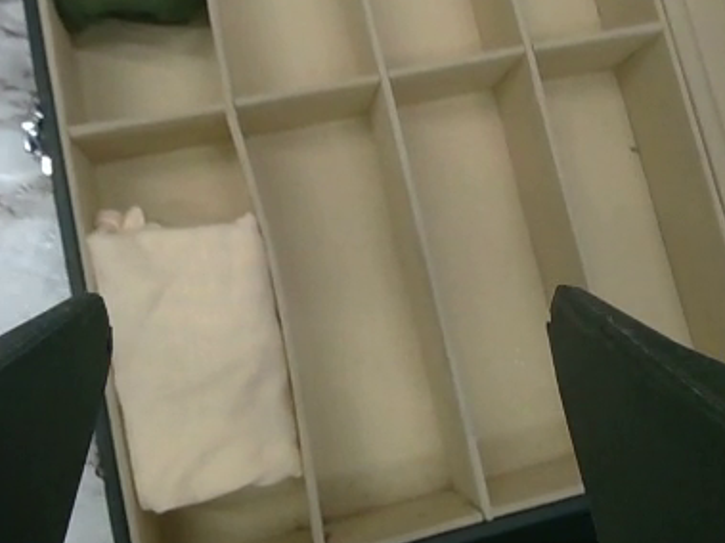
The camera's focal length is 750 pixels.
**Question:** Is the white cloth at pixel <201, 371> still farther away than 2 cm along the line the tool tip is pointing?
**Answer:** Yes

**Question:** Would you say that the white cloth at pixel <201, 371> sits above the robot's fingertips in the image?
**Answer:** No.

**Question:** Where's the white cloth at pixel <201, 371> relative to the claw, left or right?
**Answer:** Hmm, left.

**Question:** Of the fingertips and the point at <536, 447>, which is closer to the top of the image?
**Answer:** The fingertips are nearer the top of the image than the point at <536, 447>.

